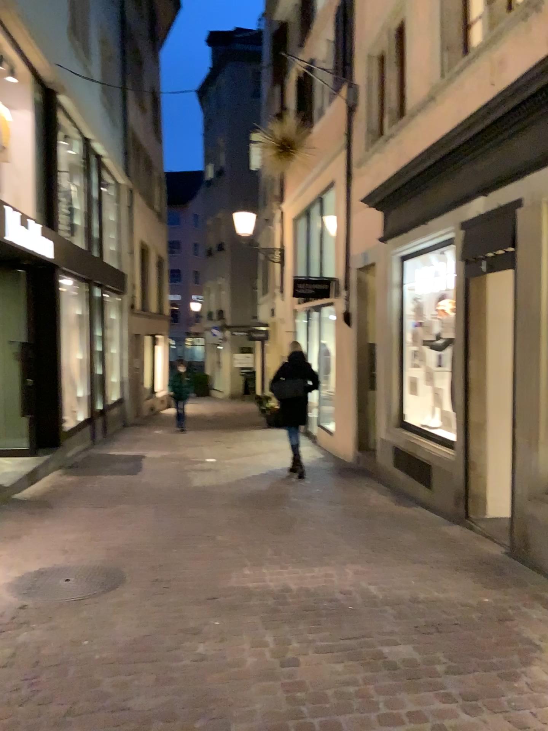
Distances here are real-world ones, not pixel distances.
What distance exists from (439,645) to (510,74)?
354cm

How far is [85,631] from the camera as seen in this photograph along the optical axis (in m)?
3.17

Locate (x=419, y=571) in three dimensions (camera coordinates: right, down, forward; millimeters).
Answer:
(962, 1401, 3982)

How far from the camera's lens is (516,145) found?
13.6 feet

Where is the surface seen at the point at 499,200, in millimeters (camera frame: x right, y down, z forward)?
(1627, -1131, 4359)

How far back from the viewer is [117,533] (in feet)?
16.1

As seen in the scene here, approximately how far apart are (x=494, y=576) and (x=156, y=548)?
2387mm

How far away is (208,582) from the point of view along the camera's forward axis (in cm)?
388

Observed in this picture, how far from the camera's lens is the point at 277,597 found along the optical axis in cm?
362

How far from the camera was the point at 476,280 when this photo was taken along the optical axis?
469cm

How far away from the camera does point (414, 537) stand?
472cm

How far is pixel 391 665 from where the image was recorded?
2.77m

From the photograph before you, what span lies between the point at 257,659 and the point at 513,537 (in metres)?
2.19

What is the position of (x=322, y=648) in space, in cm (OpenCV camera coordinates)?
(24, 142, 296)

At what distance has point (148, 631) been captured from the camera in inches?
125
